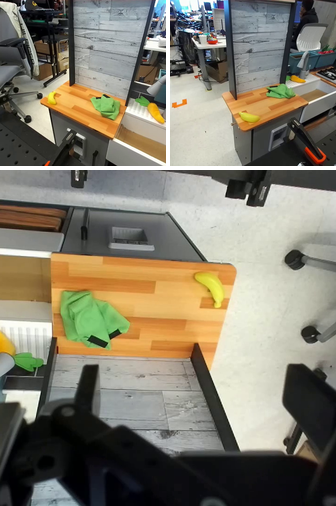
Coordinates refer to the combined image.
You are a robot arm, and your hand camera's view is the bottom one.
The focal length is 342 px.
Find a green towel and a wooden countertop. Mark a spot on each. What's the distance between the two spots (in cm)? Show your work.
Green towel: at (90, 318), depth ≈ 70.7 cm
Wooden countertop: at (174, 291), depth ≈ 73.1 cm
Offset across the image ≈ 18.5 cm
Depth offset = 73.1 - 70.7 = 2.4 cm
Straight-line distance = √(offset across the image² + depth offset²) = √(18.5² + 2.4²) = 18.7 cm
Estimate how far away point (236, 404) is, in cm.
166.3
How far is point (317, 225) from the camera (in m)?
1.25
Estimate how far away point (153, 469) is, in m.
0.08
